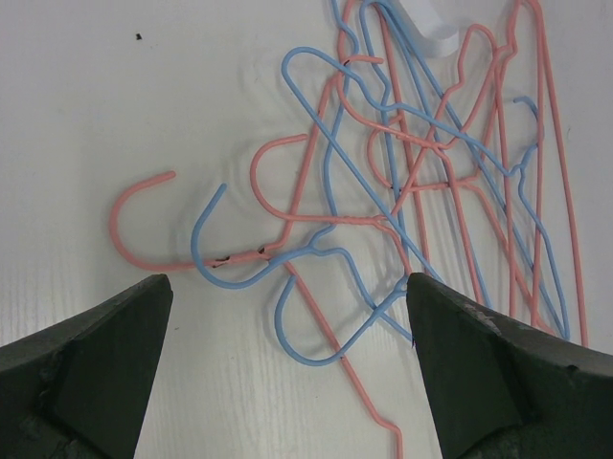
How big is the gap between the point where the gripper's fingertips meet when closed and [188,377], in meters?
0.126

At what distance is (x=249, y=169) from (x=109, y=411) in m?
0.194

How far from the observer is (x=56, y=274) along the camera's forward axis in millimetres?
217

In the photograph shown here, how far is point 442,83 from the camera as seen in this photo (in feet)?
1.165

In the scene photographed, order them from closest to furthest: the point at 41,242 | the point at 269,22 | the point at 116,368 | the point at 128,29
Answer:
the point at 116,368 → the point at 41,242 → the point at 128,29 → the point at 269,22

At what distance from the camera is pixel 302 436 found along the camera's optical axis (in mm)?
259

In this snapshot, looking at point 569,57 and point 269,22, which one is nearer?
point 269,22

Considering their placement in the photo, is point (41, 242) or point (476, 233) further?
point (476, 233)

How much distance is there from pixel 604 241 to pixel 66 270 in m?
0.467

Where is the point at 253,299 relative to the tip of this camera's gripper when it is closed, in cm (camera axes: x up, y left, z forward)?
(-2.5, 2.7, 11.0)

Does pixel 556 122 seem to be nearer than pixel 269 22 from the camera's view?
No

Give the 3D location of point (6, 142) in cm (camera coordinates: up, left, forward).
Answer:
(4.7, 16.2, 21.6)

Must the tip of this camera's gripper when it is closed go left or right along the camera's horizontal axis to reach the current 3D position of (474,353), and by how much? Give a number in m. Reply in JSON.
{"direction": "right", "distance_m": 0.045}

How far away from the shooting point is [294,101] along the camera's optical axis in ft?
0.962

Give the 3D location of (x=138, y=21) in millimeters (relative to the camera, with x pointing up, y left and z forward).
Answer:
(131, 106, 256)

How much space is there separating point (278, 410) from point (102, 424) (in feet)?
0.587

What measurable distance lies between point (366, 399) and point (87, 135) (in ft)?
0.792

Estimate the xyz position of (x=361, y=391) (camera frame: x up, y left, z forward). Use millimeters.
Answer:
(-109, -37, 278)

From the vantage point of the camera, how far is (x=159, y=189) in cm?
24.6

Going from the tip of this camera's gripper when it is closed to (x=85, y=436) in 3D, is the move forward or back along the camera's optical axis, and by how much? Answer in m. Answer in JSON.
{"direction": "back", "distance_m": 0.064}

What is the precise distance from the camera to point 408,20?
327 mm

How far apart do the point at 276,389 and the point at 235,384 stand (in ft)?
0.088

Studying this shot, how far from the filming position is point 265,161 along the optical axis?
10.91 inches

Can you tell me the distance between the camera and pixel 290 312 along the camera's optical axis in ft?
0.880

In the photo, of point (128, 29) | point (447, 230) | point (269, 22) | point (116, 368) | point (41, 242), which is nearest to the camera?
point (116, 368)

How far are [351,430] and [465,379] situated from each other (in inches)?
7.79

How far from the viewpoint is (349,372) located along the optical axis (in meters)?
0.277
